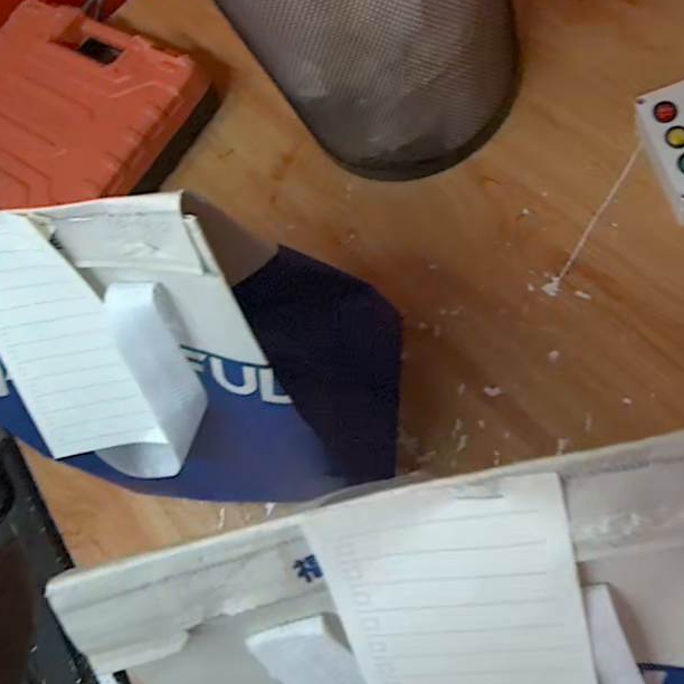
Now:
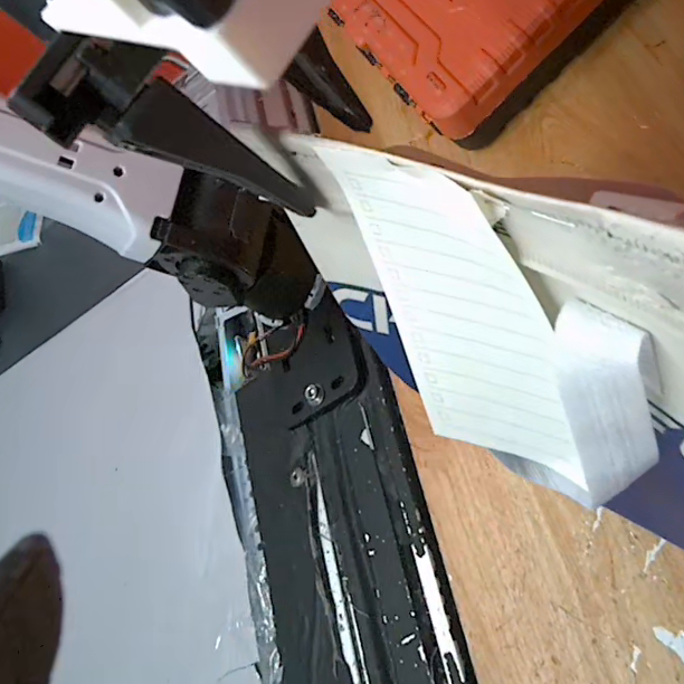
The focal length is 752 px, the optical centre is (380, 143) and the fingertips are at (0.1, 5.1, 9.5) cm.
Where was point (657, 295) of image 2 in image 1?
[146, 246]
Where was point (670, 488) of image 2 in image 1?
[226, 422]
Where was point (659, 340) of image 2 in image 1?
[163, 283]
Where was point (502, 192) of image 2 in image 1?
[53, 213]
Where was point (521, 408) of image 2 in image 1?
[110, 399]
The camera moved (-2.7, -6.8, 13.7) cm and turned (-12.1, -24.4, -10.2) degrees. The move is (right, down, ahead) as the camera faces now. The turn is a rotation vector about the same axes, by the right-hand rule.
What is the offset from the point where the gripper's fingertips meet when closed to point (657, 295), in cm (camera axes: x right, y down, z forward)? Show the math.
In image 1: (146, 246)
Lens distortion: small
With the camera's turn undone = (146, 246) rotated by (12.1, 24.4, 10.2) degrees = (474, 71)
Disparity in y = 71 − 295 = -224 px
Pixels from centre = 71 − 143 = -72 px
Depth = (focal length × move down − pixels from centre × move ahead) / disparity = (752 × (-6.8) − (-72) × 13.7) / (-224) = (-5113.6 − (-986.4)) / (-224) = -4127.2 / (-224) = 18.4 cm
Right of the camera ≈ 6.8 cm
Down from the camera ≈ 3.5 cm
From the fingertips = (right, down, depth) − fingertips = (6.8, 3.5, 18.4) − (0.1, 5.1, 9.5) = (6.7, -1.6, 8.9) cm
Is that point where the fingertips would close? no
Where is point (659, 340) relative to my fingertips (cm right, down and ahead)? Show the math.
In image 1: (163, 283)
Lens distortion: small
With the camera's turn undone = (163, 283) rotated by (12.1, 24.4, 10.2) degrees = (484, 109)
Disparity in y = 109 − 340 = -231 px
Pixels from centre = 109 − 143 = -34 px
Depth = (focal length × move down − pixels from centre × move ahead) / disparity = (752 × (-6.8) − (-34) × 13.7) / (-231) = (-5113.6 − (-465.8)) / (-231) = -4647.8 / (-231) = 20.1 cm
Right of the camera ≈ 7.5 cm
Down from the camera ≈ 4.9 cm
From the fingertips = (right, down, depth) − fingertips = (7.5, 4.9, 20.1) − (0.1, 5.1, 9.5) = (7.4, -0.2, 10.6) cm
Is that point where the fingertips would close? no
